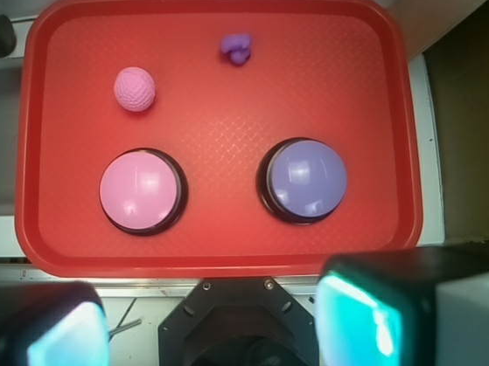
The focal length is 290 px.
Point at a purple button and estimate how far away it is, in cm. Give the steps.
Pixel: (306, 180)
Edge pixels: (277, 150), (335, 208)
Apparent span = sqrt((335 - 277)^2 + (208 - 150)^2) = 82 px
Physical span: about 7.6 cm
Depth = focal length * physical span / apparent span = 290 * 7.6 / 82 = 26.9 cm
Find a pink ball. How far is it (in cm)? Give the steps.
Pixel: (134, 89)
Edge pixels: (134, 66), (134, 112)
Apparent span = 112 - 66 = 46 px
Physical span: about 4.3 cm
Depth = focal length * physical span / apparent span = 290 * 4.3 / 46 = 27.1 cm
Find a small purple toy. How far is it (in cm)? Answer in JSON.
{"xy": [236, 48], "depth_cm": 28.3}
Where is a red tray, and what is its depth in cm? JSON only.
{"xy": [212, 258], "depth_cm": 28.6}
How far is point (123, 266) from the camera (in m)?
0.28
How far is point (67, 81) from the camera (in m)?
0.30
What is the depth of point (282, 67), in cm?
30.4
